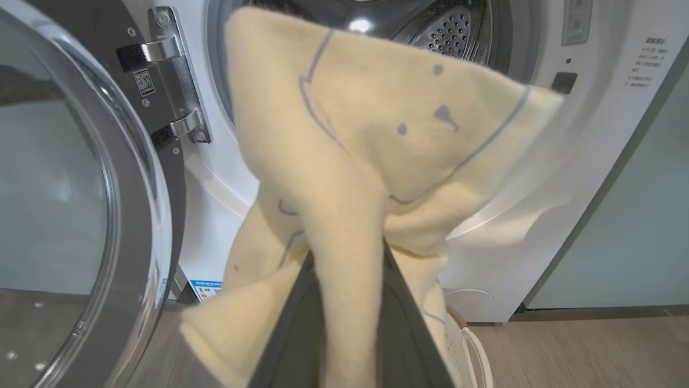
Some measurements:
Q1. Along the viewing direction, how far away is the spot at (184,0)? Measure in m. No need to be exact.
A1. 0.25m

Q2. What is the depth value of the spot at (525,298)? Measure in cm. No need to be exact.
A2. 50cm

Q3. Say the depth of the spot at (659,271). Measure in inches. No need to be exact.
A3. 17in

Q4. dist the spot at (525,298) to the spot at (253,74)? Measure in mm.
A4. 594mm

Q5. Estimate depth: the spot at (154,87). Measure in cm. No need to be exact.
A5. 26cm

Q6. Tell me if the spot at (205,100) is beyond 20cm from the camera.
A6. yes

